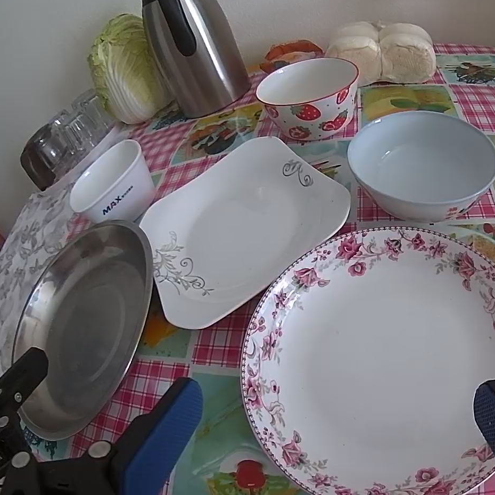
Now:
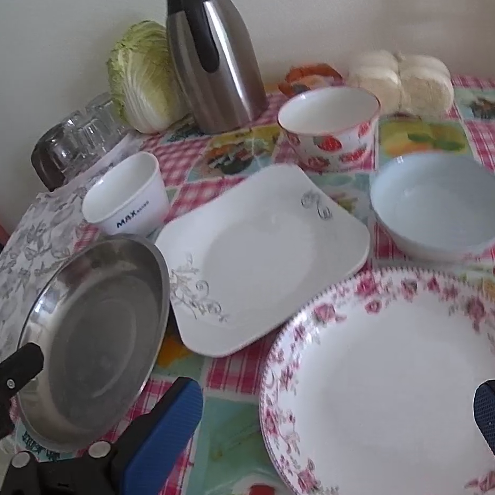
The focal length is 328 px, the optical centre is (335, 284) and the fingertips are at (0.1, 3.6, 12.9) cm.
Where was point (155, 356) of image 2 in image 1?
[139, 334]
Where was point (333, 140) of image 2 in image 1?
[312, 109]
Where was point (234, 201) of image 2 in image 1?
[216, 177]
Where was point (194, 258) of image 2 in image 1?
[178, 237]
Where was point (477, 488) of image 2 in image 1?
[475, 458]
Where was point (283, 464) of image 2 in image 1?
[266, 437]
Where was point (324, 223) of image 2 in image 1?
[306, 190]
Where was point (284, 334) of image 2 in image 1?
[264, 301]
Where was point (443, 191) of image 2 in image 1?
[425, 149]
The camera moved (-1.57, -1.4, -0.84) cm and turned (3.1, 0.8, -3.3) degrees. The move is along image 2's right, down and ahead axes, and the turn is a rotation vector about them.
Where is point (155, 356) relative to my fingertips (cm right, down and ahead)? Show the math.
In image 1: (139, 334)
Lens distortion: too large to triangulate
Depth ~ 21.1 cm
Right of the camera ~ -13.3 cm
Down from the camera ~ 5.4 cm
From the fingertips = (right, down, depth) - fingertips = (-13.3, 5.4, 21.1) - (0.1, 3.6, 12.9) = (-13.4, 1.8, 8.2) cm
Would closing now pinch that exact spot? no
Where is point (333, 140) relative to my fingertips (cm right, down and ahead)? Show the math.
In image 1: (312, 109)
Lens distortion: too large to triangulate
Depth ~ 29.7 cm
Right of the camera ~ -0.1 cm
Down from the camera ~ -13.9 cm
From the fingertips = (right, down, depth) - fingertips = (-0.1, -13.9, 29.7) - (0.1, 3.6, 12.9) = (-0.2, -17.5, 16.8) cm
Would closing now pinch that exact spot? no
